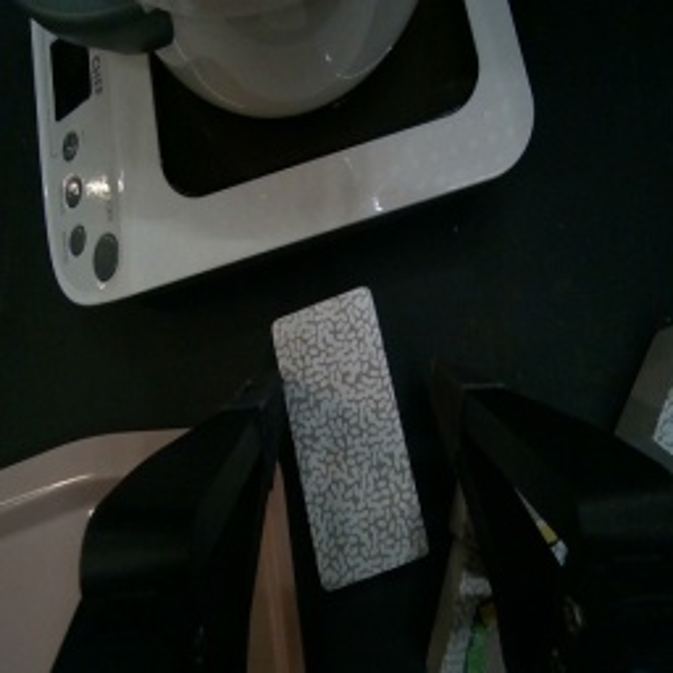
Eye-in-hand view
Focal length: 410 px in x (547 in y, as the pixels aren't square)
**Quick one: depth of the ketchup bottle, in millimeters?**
no ketchup bottle in view

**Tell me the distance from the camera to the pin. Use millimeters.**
not visible

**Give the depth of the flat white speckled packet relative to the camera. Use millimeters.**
approximately 149 mm

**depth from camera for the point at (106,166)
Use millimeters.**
approximately 157 mm

